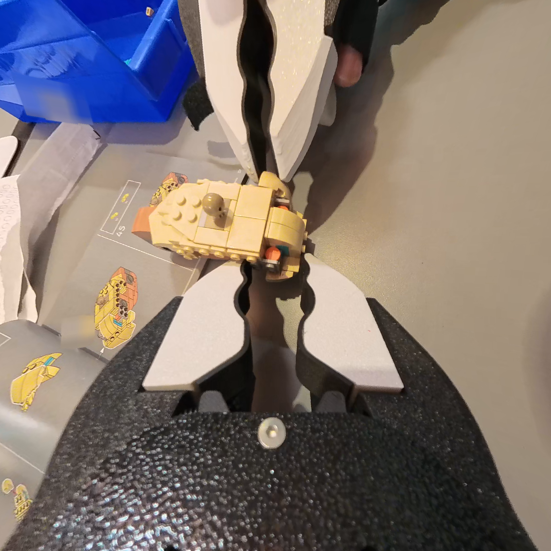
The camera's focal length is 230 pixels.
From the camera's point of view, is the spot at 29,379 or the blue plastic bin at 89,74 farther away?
blue plastic bin at 89,74
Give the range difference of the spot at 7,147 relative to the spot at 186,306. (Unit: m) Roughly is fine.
0.22
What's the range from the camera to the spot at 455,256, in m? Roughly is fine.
0.13
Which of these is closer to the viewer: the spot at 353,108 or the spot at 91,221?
spot at 353,108
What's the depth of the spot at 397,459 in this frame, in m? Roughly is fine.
0.05
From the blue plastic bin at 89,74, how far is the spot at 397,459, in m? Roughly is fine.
0.32
